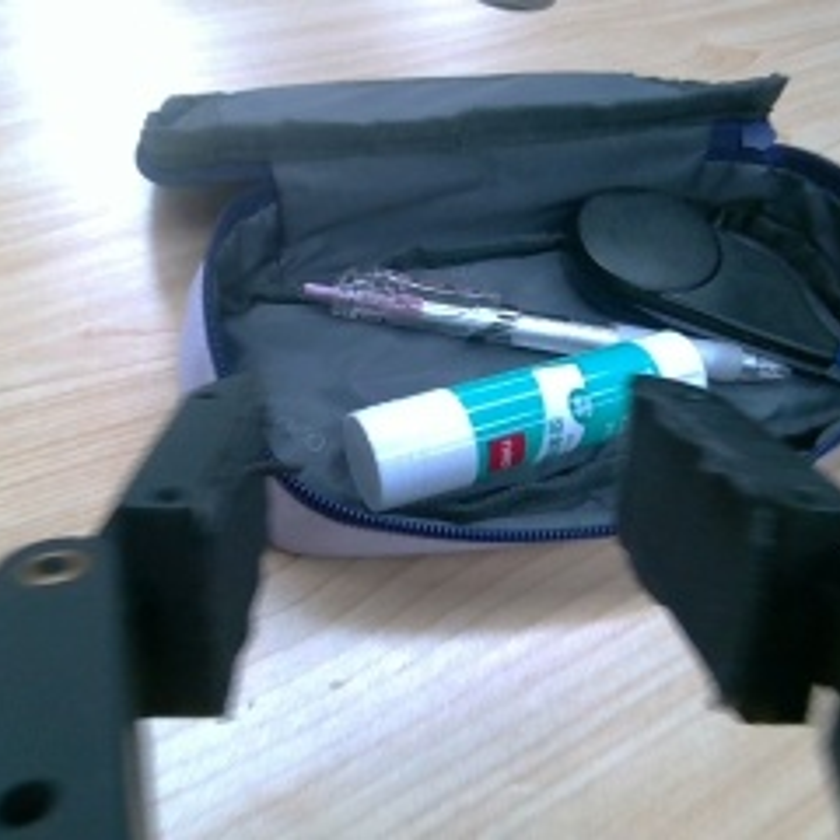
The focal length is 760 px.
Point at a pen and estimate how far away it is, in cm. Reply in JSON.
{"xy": [379, 295], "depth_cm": 23.3}
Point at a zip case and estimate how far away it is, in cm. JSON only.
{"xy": [523, 187], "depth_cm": 24.1}
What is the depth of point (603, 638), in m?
0.186
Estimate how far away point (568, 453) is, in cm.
19.9
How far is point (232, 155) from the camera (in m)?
0.227
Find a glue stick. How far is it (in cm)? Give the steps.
Position in the image: (439, 439)
Endpoints: (513, 372), (539, 459)
Apparent size = sqrt((539 - 513)^2 + (459 - 372)^2) = 91 px
Real size ≈ 2.3 cm
Depth = focal length * real size / apparent size = 760 * 2.3 / 91 = 19.2 cm
